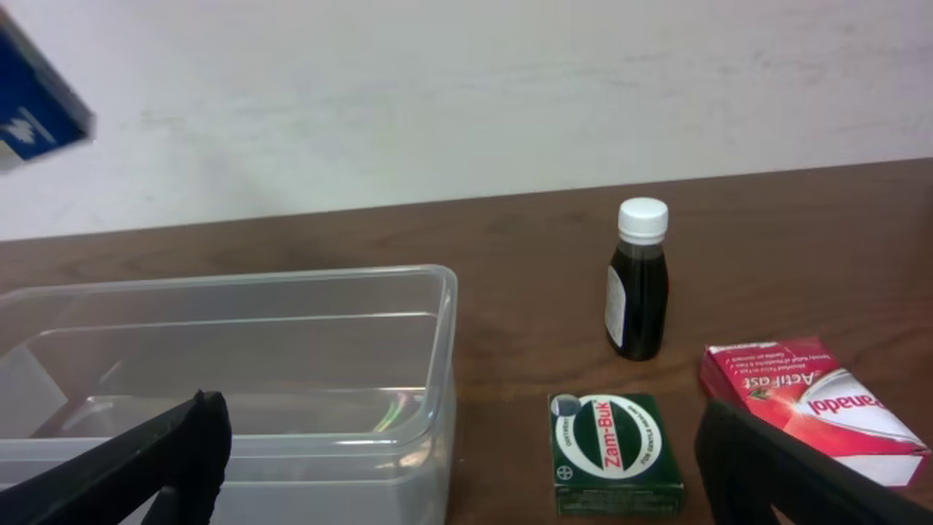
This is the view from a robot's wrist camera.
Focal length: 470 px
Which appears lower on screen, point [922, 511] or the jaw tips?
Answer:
Point [922, 511]
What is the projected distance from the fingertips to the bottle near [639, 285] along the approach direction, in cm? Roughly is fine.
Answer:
20
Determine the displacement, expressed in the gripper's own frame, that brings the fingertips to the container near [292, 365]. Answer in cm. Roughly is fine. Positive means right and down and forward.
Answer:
(-12, 14, 21)
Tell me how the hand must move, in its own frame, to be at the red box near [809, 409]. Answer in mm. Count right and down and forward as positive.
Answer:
(184, 104, 123)
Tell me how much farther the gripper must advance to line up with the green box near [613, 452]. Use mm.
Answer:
113
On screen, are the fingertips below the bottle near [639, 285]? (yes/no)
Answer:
Yes
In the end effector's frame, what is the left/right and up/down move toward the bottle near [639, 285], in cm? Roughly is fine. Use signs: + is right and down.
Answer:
(11, 7)
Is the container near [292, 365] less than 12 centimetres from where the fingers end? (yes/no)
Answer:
No
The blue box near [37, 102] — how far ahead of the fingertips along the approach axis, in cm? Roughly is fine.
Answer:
13
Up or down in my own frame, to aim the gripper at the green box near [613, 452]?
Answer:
down
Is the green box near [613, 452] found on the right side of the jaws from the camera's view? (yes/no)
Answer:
Yes
